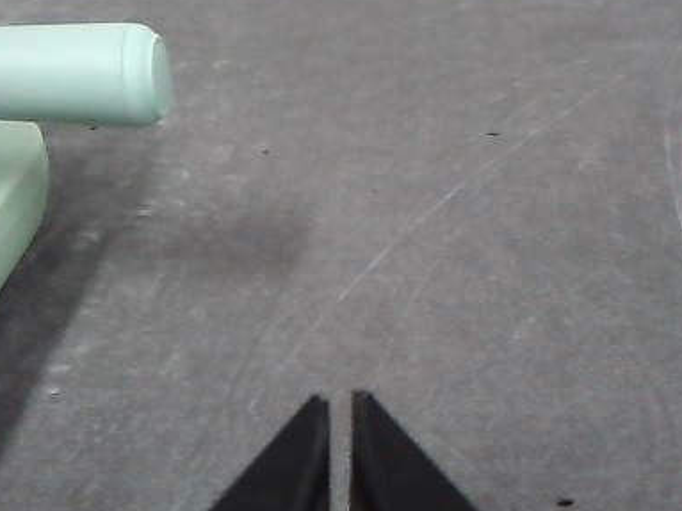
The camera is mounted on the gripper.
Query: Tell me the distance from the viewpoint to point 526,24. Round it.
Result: 59 cm
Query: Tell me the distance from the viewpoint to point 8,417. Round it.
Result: 28 cm
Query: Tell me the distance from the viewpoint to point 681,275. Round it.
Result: 35 cm
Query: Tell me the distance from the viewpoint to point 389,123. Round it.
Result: 46 cm
